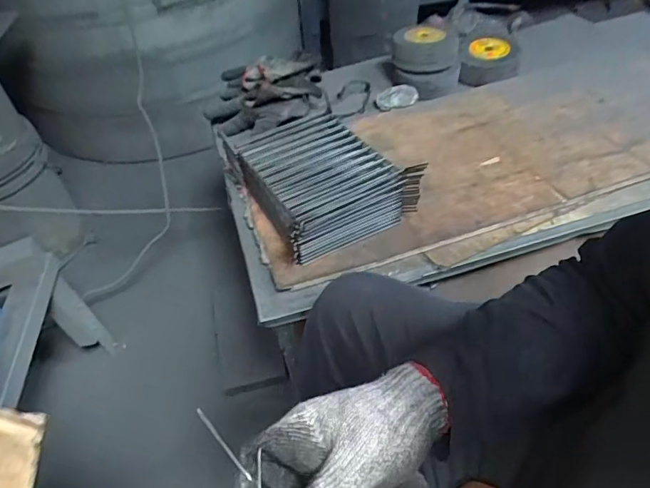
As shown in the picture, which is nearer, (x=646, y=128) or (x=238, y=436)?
(x=646, y=128)

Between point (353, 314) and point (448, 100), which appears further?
point (448, 100)

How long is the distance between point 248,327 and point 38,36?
3.309 feet

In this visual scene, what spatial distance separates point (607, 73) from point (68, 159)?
172.8 centimetres

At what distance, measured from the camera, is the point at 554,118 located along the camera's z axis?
944 millimetres

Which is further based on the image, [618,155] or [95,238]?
[95,238]

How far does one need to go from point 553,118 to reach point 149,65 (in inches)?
40.75

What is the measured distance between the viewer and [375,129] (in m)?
0.929

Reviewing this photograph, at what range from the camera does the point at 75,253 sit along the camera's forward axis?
1398 mm

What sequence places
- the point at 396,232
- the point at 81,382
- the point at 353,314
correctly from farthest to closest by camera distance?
the point at 81,382 > the point at 396,232 > the point at 353,314

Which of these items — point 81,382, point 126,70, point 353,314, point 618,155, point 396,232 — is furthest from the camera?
point 126,70

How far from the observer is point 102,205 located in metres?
1.838

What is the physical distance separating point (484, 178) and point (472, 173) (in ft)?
0.074

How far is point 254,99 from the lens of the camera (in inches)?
35.67

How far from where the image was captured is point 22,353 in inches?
33.38

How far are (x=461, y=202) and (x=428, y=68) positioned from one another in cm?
38.6

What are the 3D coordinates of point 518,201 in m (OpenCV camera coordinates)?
(0.327, -0.072, 0.778)

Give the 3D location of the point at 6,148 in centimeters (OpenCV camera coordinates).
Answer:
(-79.3, -23.9, 114.8)

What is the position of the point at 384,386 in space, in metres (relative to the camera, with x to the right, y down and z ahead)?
(0.044, 0.106, 0.344)

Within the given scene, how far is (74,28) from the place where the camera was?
4.015 ft

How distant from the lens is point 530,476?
36.2 centimetres

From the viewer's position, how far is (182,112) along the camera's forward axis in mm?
1456

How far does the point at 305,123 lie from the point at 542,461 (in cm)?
63.1
